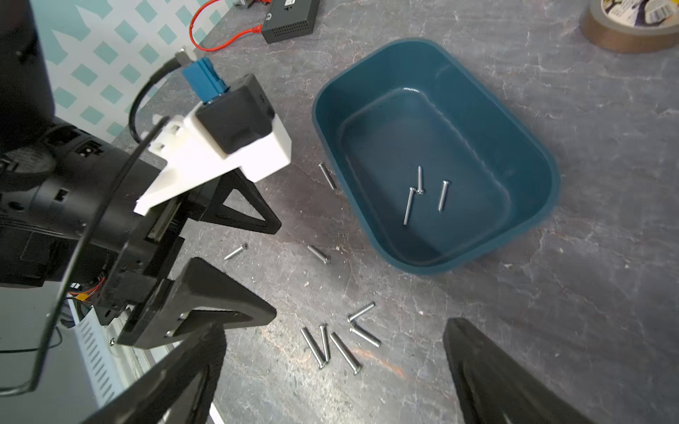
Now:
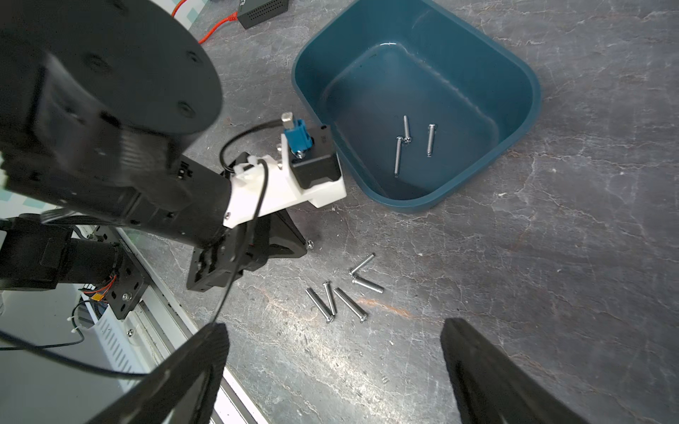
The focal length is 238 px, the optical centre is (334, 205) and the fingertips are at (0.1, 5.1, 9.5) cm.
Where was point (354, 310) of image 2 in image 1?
[348, 360]
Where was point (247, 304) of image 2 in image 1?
[238, 332]
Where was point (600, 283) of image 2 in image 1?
[597, 376]
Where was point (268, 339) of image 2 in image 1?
[256, 374]
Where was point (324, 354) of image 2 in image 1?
[312, 401]
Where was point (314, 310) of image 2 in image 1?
[307, 351]
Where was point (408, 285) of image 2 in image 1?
[406, 343]
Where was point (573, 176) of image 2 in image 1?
[579, 260]
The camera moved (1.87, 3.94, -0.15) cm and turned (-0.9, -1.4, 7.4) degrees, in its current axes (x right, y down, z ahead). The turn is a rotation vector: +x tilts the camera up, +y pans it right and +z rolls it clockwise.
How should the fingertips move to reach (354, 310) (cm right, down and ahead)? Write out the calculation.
Match in image 1: (348, 360)
Lens distortion: small, but non-square pixels can throw off triangulation
Depth ≈ 24.6 cm
Right of the camera ≈ 2.1 cm
Down from the camera ≈ 10.2 cm
Offset = (right, down, depth) - fingertips = (2.1, 10.2, 24.6) - (0.1, 5.1, 9.5) = (2.0, 5.1, 15.1) cm
Between the fingers? no
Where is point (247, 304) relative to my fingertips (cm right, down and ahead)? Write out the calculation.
Match in image 1: (238, 332)
Lens distortion: small
Without the rotation = (238, 332) rotated by (0.9, 1.4, -7.4) degrees = (262, 337)
Shift in y = 337 - 304 = 33 px
Pixels from centre = 337 - 205 = 132 px
Depth = (focal length · move down - pixels from centre · move ahead) / shift = (238 · 3.94 - 132 · (-0.15)) / 33 = (937.72 - (-19.8)) / 33 = 957.52 / 33 = 29.0 cm
Right of the camera ≈ -10.7 cm
Down from the camera ≈ 11.3 cm
Offset = (right, down, depth) - fingertips = (-10.7, 11.3, 29.0) - (0.1, 5.1, 9.5) = (-10.8, 6.2, 19.5) cm
Between the fingers? no
